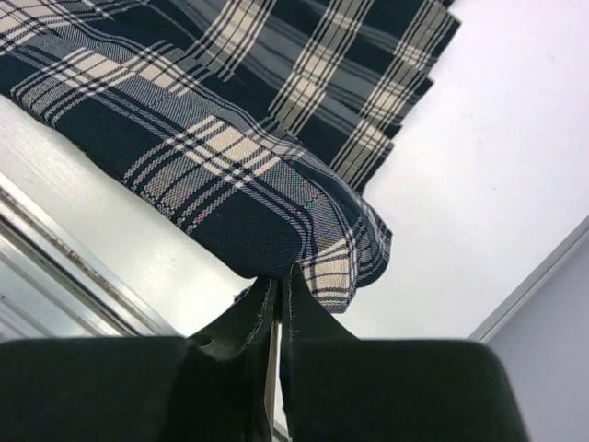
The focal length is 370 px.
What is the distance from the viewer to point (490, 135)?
1.460 feet

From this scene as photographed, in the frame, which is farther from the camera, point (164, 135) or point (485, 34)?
point (485, 34)

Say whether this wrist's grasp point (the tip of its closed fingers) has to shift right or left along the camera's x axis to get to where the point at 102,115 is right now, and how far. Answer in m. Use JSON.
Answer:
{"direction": "left", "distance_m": 0.142}

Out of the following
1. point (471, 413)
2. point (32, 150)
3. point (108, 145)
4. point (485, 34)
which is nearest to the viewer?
point (471, 413)

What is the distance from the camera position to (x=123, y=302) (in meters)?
0.37

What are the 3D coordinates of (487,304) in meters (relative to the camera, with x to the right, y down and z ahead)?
(0.258, 0.109, 0.488)

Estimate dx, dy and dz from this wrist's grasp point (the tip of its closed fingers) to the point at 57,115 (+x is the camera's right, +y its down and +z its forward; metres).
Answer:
(-0.176, -0.101, 0.124)

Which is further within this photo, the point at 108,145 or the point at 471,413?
the point at 108,145

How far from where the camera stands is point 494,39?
1.393ft

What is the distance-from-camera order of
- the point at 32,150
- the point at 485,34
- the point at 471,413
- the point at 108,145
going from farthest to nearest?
the point at 485,34, the point at 32,150, the point at 108,145, the point at 471,413

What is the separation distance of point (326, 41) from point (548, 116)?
314 millimetres

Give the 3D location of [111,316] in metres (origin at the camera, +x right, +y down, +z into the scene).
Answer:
(-0.190, 0.095, 0.372)

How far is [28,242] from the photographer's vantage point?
1.122ft

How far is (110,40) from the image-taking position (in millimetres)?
303

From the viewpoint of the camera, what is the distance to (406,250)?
1.455 ft

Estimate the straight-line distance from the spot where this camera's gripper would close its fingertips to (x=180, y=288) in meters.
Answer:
0.27

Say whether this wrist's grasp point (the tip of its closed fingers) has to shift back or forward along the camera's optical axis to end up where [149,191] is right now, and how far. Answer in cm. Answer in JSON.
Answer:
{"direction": "forward", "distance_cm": 11.8}

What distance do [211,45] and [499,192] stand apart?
1.259 ft

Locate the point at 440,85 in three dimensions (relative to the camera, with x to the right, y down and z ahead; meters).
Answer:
(0.166, -0.160, 0.418)

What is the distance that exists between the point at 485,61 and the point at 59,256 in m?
0.51

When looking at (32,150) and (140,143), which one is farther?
(32,150)

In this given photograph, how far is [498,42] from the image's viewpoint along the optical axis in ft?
1.40

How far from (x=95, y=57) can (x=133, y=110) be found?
0.06m

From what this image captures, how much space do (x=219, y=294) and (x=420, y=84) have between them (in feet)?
1.02

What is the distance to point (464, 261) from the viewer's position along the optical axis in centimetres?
46.7

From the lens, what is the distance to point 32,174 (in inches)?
13.13

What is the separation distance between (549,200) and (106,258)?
1.804 feet
